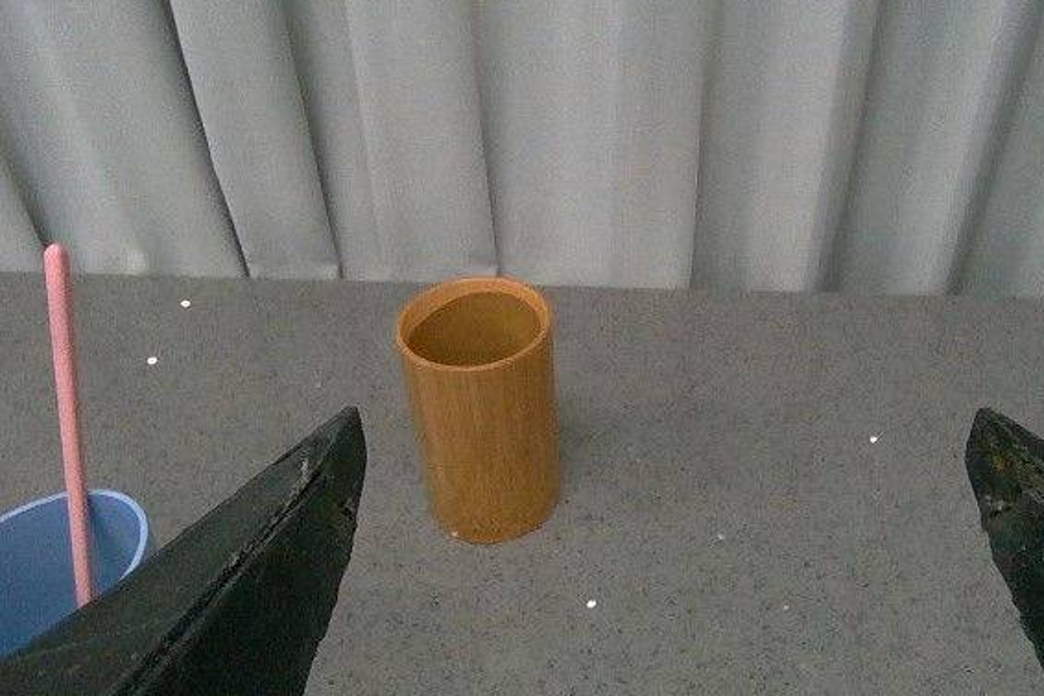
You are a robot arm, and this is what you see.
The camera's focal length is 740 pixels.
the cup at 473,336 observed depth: 0.429 m
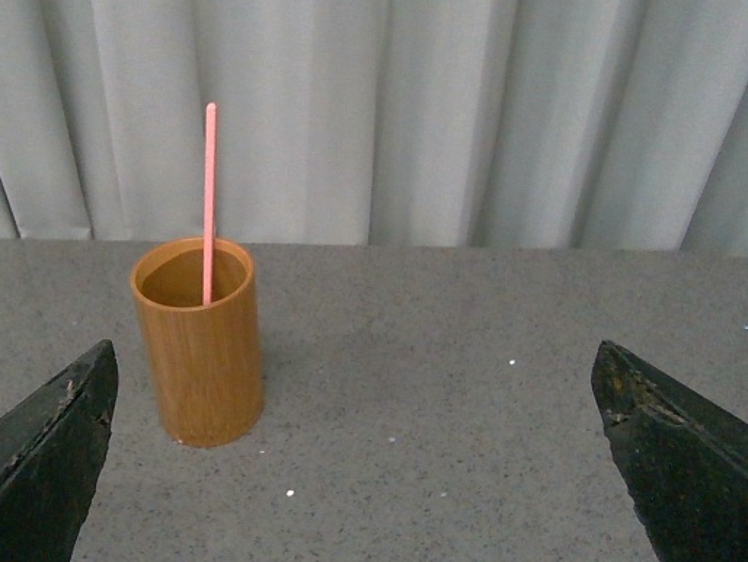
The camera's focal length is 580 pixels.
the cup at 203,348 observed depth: 0.366 m
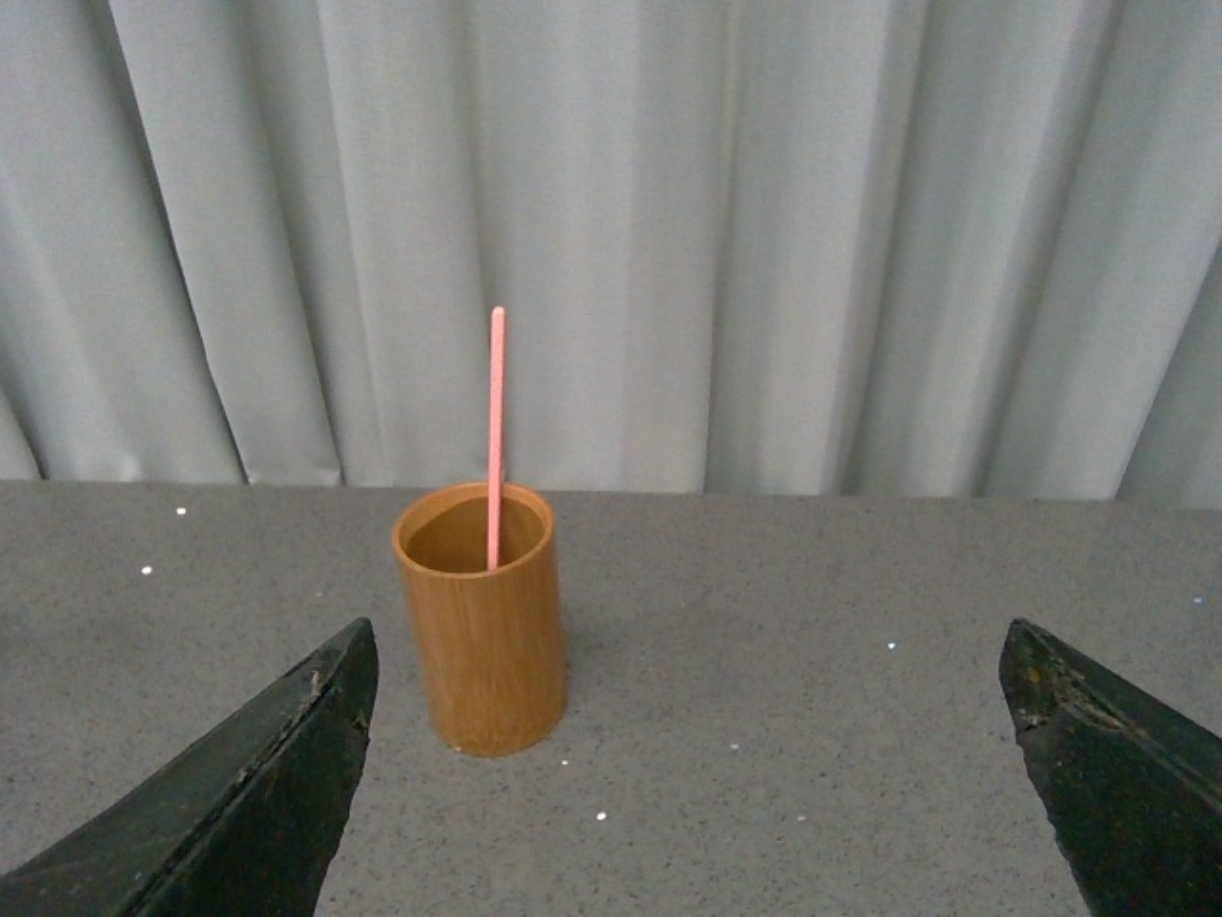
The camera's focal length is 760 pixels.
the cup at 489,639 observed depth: 0.372 m
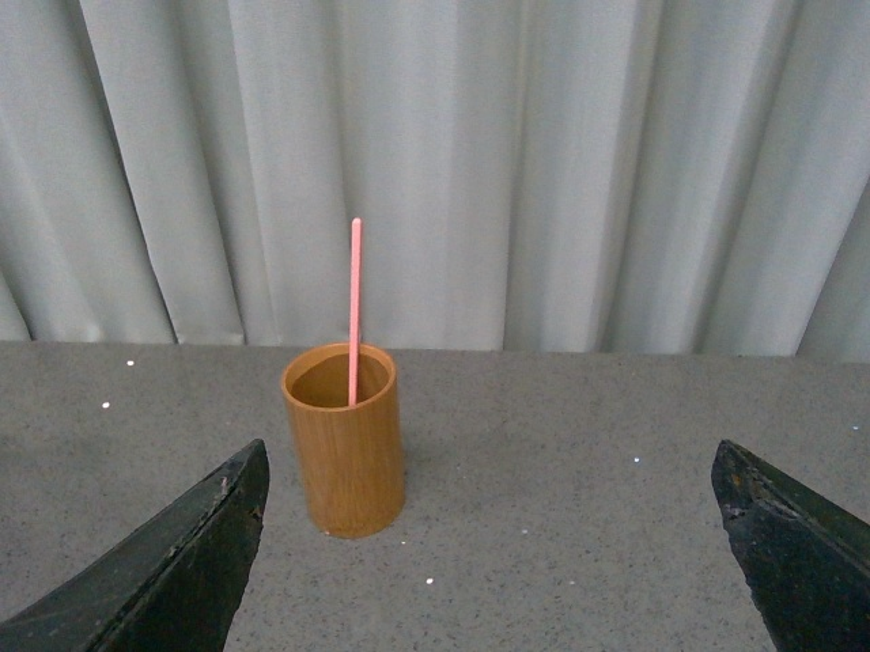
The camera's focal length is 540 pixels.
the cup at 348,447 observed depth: 0.368 m
